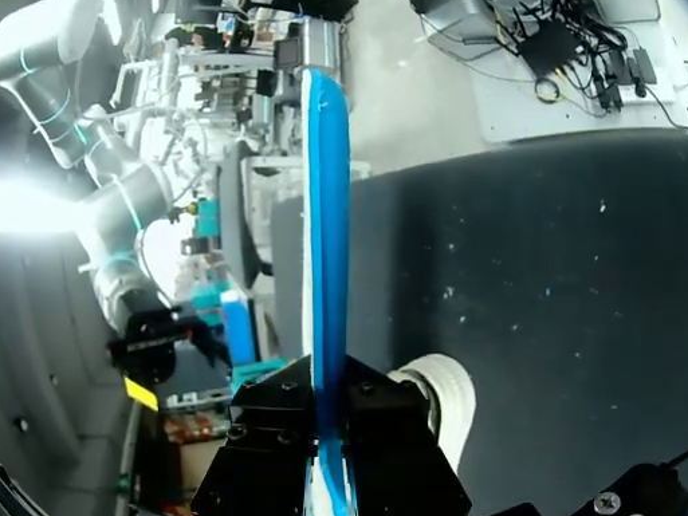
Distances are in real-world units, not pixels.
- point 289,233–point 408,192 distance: 36cm
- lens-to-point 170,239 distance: 377cm
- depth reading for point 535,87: 58cm
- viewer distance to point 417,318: 26cm
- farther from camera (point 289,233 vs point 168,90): Point 168,90
